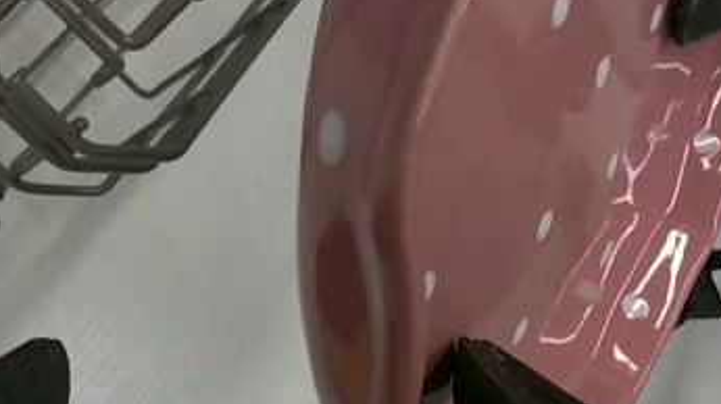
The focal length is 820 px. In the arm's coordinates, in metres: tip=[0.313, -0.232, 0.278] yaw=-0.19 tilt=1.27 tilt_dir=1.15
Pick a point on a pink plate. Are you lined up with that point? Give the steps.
Pink plate: pixel (521, 159)
Spot straight below the gripper: (256, 353)
Offset right in the picture: about 0.037 m
Offset up in the picture: about 0.036 m
Picture right, in the arm's axes = (cos(yaw), sin(yaw)) = (cos(-0.19), sin(-0.19)) = (0.982, -0.189)
Picture up, in the arm's axes = (-sin(yaw), cos(yaw)) = (0.189, 0.982)
Move = offset right * picture right + offset up * picture up = 0.037 * (0.982, -0.189) + 0.036 * (0.189, 0.982) = (0.043, 0.028) m
New position = tip + move = (0.313, -0.232) + (0.043, 0.028) = (0.356, -0.204) m
Distance to move = sqrt(0.043^2 + 0.028^2) = 0.051 m
Lined up (within 0.02 m)? 0.051 >= 0.02, so no
